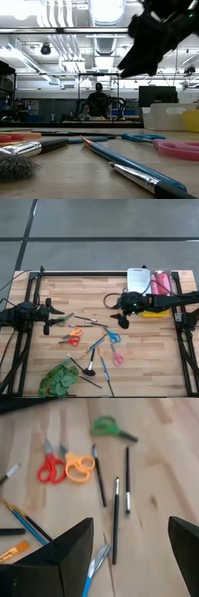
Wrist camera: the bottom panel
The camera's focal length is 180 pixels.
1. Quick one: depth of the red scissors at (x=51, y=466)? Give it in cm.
35.5 centimetres.
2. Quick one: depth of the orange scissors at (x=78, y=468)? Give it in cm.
34.0 centimetres.
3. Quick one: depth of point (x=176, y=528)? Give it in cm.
9.1 centimetres.
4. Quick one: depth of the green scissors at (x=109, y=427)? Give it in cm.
38.1 centimetres.
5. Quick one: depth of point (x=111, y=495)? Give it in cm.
29.9 centimetres.
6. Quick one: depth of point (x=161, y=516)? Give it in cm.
25.9 centimetres.
